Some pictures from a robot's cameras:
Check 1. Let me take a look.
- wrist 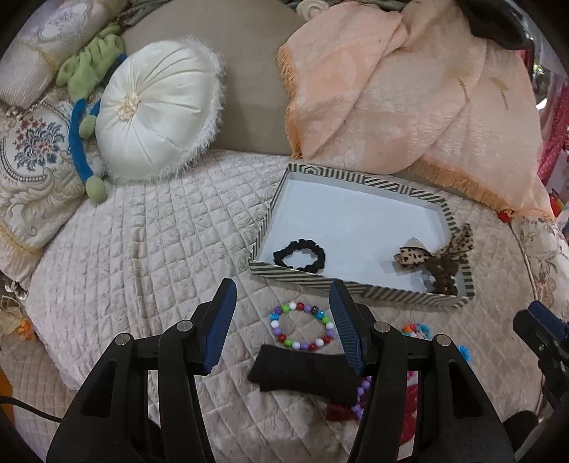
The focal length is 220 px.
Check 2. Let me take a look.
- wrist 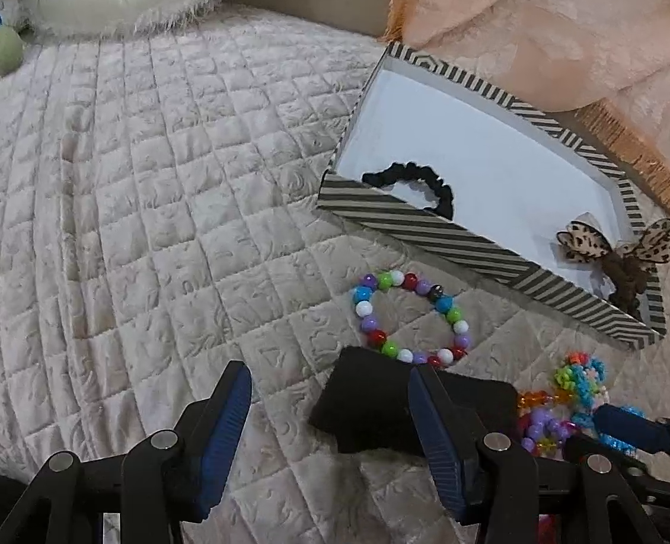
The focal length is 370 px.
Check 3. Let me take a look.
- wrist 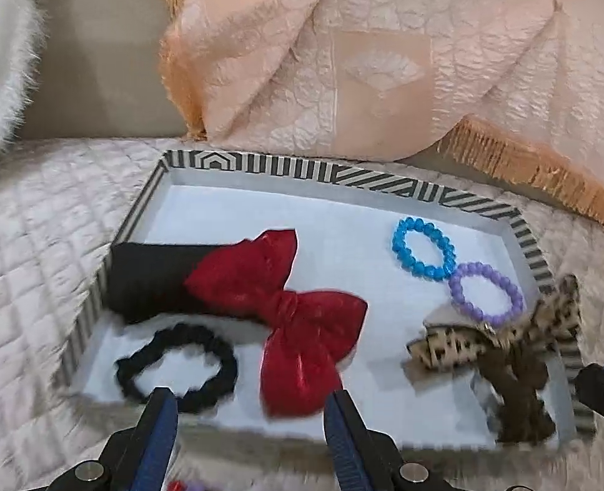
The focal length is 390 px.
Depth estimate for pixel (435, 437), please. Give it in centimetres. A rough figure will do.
20
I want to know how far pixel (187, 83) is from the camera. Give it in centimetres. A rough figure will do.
36
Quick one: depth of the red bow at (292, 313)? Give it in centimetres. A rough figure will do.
21
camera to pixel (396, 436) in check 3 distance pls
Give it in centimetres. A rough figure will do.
20
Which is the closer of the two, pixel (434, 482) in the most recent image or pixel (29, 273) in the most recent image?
pixel (434, 482) in the most recent image
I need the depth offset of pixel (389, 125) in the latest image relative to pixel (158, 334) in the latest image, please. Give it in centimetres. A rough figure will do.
16
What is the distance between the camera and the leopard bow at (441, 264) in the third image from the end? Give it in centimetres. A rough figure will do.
27
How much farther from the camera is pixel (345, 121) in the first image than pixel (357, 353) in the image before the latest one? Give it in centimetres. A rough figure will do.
24
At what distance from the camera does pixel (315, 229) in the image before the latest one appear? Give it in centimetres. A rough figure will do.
23
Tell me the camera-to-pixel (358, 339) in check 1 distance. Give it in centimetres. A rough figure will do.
7
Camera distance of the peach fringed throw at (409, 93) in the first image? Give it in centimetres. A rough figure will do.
33
